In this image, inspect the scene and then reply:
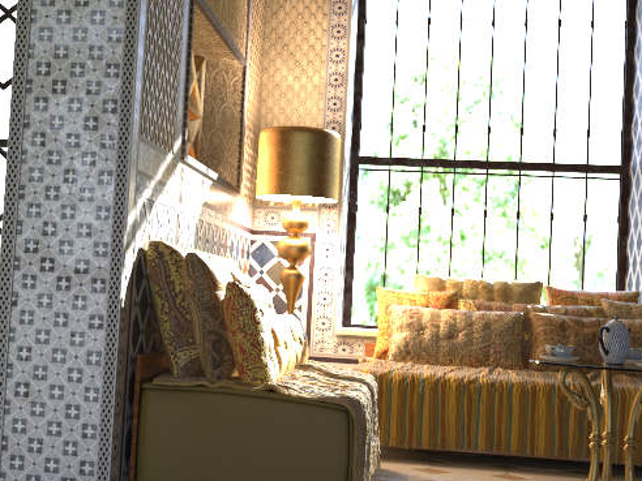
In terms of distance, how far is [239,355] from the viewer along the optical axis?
6669 mm

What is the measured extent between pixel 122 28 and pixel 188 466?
249 centimetres

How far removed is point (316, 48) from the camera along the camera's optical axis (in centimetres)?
1129

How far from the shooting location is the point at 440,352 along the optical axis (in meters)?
10.2

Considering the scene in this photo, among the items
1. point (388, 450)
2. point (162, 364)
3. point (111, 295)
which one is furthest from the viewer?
point (388, 450)

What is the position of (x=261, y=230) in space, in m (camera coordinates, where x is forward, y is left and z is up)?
(11.23, 0.58, 0.10)

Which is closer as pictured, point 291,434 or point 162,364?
point 291,434

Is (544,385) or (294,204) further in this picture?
(294,204)

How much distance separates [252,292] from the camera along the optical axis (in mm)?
6980

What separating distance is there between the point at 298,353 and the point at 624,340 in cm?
222

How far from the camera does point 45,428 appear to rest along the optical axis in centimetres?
622

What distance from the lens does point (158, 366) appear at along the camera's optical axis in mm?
7051

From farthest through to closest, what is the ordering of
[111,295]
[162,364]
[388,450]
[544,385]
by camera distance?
[388,450] > [544,385] > [162,364] > [111,295]

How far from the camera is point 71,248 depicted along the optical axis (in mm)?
6261

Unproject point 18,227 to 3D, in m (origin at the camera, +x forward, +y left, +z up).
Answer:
(6.29, 1.67, 0.07)

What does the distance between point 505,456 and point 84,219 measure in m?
5.47

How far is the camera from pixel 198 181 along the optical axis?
840cm

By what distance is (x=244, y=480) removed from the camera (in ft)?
21.3

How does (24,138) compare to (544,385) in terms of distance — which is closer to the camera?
(24,138)

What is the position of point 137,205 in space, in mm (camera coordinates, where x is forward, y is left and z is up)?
(6612, 1060, 203)

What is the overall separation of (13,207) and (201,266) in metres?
1.16

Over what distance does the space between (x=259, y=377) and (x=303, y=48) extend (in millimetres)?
5385

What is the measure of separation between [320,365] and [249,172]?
2.53 metres
